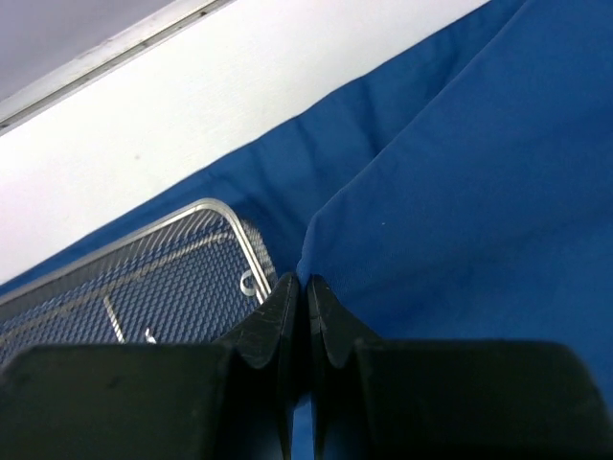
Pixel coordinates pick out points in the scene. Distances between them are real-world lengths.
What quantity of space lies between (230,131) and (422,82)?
176mm

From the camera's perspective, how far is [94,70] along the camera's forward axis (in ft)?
1.227

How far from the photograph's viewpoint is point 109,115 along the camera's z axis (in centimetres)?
36.9

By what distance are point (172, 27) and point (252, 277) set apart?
253 millimetres

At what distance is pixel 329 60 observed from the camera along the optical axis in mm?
335

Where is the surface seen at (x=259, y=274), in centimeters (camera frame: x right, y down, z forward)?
(-3.9, 3.9, 32.1)

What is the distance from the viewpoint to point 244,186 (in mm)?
344

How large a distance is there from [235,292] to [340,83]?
211mm

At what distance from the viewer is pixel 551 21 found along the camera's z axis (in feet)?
0.876

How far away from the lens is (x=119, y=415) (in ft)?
0.098

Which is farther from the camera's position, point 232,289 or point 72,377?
point 232,289

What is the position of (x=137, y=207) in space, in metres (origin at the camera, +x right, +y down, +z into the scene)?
(-0.161, -0.020, 0.361)

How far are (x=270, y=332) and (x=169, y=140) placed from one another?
0.317 metres

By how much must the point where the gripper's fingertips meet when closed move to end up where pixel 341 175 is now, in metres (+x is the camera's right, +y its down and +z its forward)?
(0.035, -0.065, 0.180)

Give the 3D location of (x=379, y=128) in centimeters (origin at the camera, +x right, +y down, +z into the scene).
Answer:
(6.5, -8.6, 32.6)

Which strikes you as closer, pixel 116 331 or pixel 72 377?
pixel 72 377

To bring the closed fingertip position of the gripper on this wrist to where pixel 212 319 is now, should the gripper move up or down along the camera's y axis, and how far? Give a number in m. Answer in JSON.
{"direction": "down", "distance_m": 0.066}

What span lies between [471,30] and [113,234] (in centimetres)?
37.3

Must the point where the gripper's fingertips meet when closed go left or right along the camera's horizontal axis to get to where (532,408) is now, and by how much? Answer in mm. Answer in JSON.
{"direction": "right", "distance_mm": 21}

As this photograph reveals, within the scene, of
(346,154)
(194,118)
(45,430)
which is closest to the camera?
(45,430)

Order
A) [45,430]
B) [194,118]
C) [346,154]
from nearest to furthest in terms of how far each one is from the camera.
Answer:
[45,430]
[346,154]
[194,118]

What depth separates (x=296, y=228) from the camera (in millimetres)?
336

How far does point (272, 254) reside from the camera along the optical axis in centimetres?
33.8

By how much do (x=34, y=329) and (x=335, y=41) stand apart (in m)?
0.407

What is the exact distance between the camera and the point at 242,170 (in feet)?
1.130

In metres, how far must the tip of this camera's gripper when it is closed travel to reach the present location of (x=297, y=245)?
0.187

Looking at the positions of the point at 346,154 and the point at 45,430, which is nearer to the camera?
the point at 45,430
